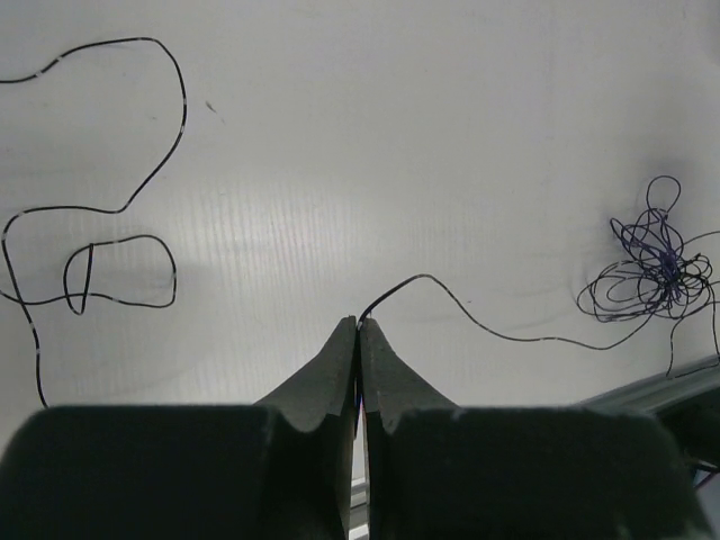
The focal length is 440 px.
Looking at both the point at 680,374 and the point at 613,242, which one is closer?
the point at 613,242

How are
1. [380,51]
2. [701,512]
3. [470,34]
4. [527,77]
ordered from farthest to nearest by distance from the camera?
[527,77]
[470,34]
[380,51]
[701,512]

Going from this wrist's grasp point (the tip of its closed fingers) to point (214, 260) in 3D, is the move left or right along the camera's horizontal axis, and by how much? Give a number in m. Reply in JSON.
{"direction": "left", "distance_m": 0.084}

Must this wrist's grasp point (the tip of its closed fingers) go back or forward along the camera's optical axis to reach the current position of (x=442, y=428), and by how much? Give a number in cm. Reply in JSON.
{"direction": "back", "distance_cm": 11.8}

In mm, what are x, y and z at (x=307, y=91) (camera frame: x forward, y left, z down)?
(294, 28, -129)

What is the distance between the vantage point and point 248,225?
11.24 inches

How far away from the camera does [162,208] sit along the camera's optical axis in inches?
10.34

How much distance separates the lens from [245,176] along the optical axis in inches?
11.08

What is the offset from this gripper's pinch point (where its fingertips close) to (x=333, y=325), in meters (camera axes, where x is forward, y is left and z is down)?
(0.171, 0.010, 0.014)

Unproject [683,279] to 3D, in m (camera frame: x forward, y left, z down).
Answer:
(0.495, -0.391, -0.004)

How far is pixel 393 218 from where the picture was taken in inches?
13.07

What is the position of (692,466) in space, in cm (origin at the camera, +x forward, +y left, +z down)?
(52.4, -42.4, 22.4)

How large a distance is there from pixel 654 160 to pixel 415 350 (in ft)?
1.18

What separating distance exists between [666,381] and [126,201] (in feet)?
2.04

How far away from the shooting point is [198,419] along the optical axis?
0.03 m

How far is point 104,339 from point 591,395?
465mm

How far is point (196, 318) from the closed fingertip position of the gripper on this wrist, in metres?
0.16

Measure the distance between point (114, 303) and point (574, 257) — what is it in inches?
15.66

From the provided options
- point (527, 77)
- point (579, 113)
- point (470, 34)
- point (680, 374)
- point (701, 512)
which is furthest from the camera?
point (680, 374)

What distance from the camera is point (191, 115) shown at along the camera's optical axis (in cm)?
26.4

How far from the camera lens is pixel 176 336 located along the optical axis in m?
0.28

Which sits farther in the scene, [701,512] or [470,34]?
[470,34]

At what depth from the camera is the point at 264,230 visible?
291 millimetres

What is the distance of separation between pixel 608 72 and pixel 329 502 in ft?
1.67

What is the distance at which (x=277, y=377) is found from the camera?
308 mm

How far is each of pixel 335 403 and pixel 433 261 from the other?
0.937 ft

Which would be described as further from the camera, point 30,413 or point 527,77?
point 527,77
